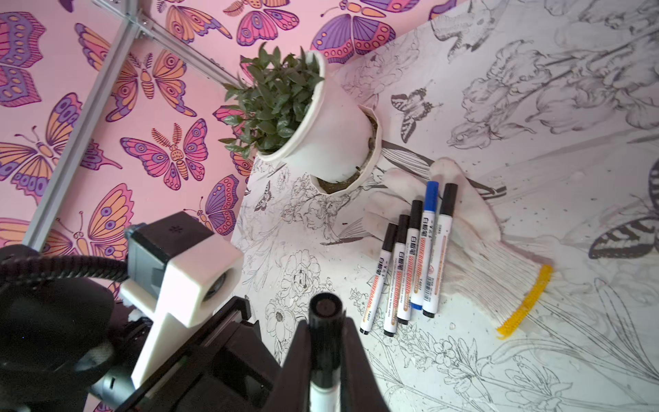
The distance of the surface at (x=325, y=80) from the surface at (x=512, y=213) is about 24.7 centimeters.
The distance of the surface at (x=509, y=262) from the surface at (x=545, y=102) is about 15.9 centimeters.
The distance of the surface at (x=119, y=98) from the surface at (x=291, y=219) is about 52.3 centimeters.
Checking the surface at (x=512, y=213) against the surface at (x=491, y=82), the farther from the camera turns out to be the surface at (x=491, y=82).
From the lens, the surface at (x=509, y=262) is about 21.5 centimeters away.
The surface at (x=545, y=102) lies at roughly 23.8 centimeters from the camera.
Measured from the camera, the closer of the surface at (x=325, y=80) and the surface at (x=119, y=98) is the surface at (x=325, y=80).
The distance from the camera to the surface at (x=291, y=219) is 50.2 centimeters.
